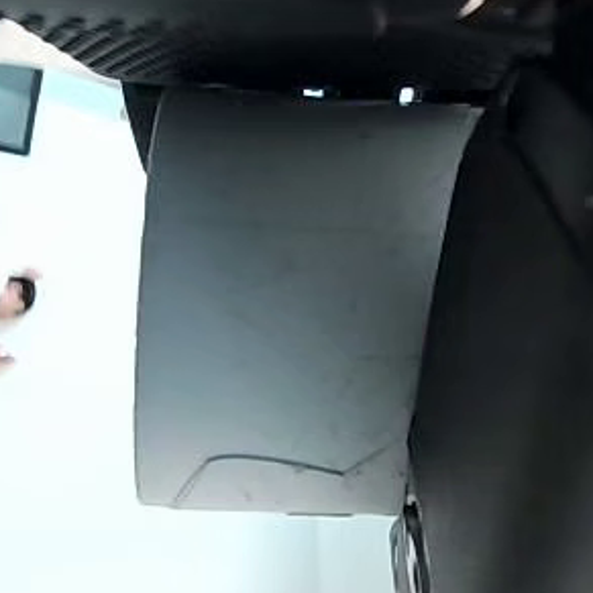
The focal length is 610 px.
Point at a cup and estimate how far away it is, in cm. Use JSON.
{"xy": [292, 298], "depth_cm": 7.6}
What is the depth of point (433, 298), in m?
0.072
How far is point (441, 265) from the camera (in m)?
0.069
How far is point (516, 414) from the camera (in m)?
0.052
